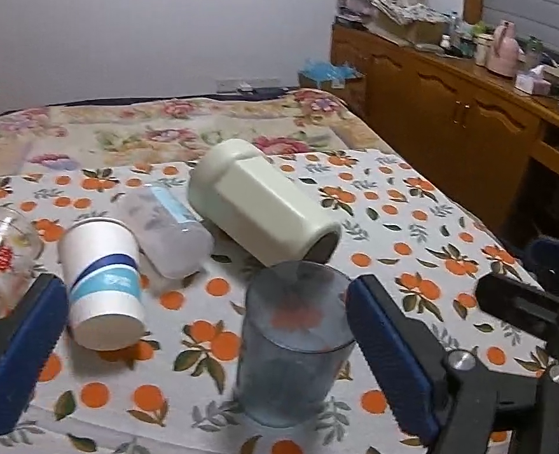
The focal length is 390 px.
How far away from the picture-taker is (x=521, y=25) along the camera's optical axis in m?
1.51

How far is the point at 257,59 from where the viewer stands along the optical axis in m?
2.25

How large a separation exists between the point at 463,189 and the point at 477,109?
0.36 m

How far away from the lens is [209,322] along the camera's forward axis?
0.30 m

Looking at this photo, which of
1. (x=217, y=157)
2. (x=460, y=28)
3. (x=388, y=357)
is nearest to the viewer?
(x=388, y=357)

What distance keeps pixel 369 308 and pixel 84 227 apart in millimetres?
241

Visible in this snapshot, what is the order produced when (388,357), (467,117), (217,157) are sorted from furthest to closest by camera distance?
(467,117), (217,157), (388,357)

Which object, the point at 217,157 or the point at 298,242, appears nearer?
the point at 298,242

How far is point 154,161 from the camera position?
1042mm

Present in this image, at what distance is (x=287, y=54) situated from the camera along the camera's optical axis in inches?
90.97

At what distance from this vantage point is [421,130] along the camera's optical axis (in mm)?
1781

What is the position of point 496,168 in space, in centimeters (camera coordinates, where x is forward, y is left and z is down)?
(141.3, -89.9, -20.3)

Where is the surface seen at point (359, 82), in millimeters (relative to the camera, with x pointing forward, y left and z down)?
(2042, -467, -779)

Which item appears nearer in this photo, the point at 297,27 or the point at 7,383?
the point at 7,383

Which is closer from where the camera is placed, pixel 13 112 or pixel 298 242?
pixel 298 242

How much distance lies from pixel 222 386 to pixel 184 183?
27.8 centimetres

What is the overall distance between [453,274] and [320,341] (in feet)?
0.85

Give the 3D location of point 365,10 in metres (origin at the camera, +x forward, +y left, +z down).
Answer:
(1.966, -0.542, -1.208)

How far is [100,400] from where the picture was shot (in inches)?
9.02

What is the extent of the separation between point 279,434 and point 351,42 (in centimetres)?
231.9

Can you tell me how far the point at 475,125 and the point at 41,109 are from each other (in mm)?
1738

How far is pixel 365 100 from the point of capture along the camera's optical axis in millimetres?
2136

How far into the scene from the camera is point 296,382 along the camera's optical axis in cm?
19.9
